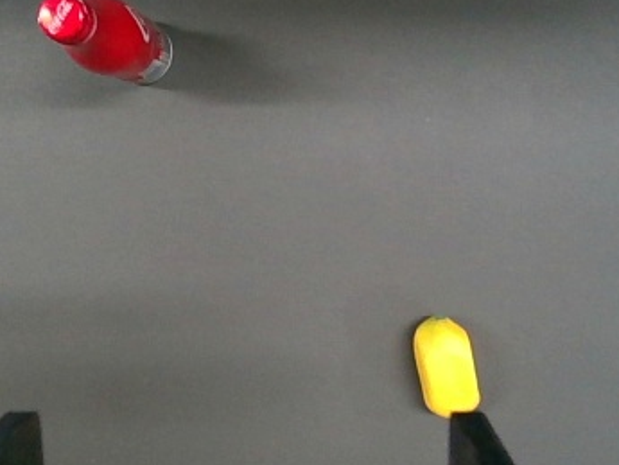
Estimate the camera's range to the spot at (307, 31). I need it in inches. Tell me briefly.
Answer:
Approximately 23 inches.
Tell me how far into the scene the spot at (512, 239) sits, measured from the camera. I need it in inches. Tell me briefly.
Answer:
About 24 inches.
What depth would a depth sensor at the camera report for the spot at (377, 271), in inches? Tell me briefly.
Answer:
I'd say 24 inches.
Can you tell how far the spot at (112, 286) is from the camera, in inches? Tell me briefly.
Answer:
It's 24 inches away.
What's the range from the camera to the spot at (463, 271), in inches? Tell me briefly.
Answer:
Roughly 24 inches from the viewpoint.
